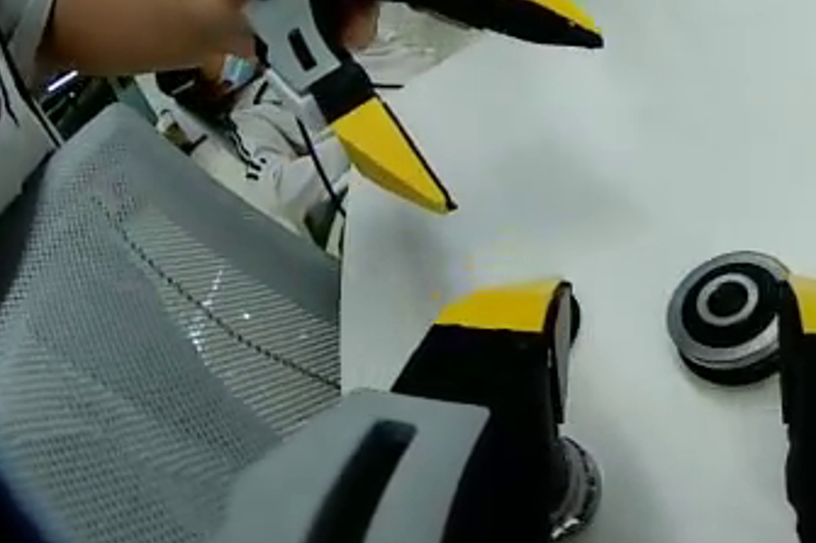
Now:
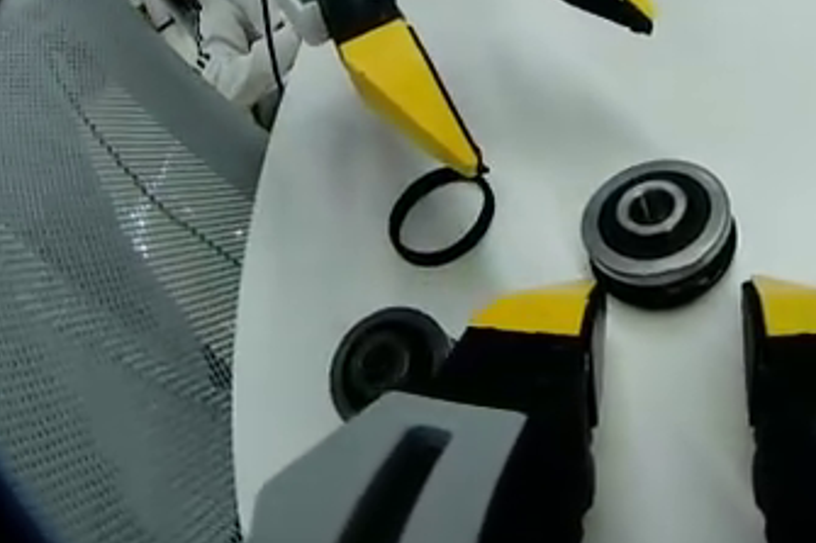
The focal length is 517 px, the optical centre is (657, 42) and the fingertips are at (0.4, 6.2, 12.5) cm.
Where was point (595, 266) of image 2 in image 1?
[683, 354]
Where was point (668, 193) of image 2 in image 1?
[741, 284]
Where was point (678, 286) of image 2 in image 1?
[759, 364]
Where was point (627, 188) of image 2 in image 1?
[703, 283]
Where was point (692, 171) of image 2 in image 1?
[758, 259]
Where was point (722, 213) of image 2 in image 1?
[782, 282]
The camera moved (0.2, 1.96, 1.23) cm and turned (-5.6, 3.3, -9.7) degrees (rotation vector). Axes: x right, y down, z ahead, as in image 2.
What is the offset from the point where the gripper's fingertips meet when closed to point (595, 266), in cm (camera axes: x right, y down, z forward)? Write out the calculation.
Match in image 1: (683, 354)
Lens distortion: too large to triangulate
Estimated depth ≈ 13.2 cm
Right of the camera ≈ -1.7 cm
Down from the camera ≈ 6.2 cm
From the fingertips = (right, down, depth) - fingertips = (-1.7, 6.2, 13.2) - (0.4, 6.2, 12.5) = (-2.1, 0.0, 0.7) cm
Between the fingers? maybe
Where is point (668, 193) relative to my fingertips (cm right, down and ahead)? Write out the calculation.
Match in image 1: (741, 284)
Lens distortion: too large to triangulate
Estimated depth ≈ 14.0 cm
Right of the camera = (x - centre x) * depth / focal length = (668 - 657) * 14.0 / 517 = 0.3 cm
Down from the camera = (y - centre y) * depth / focal length = (193 - 42) * 14.0 / 517 = 4.1 cm
From the fingertips = (right, down, depth) - fingertips = (0.3, 4.1, 14.0) - (0.4, 6.2, 12.5) = (-0.1, -2.1, 1.5) cm
Between the fingers? no
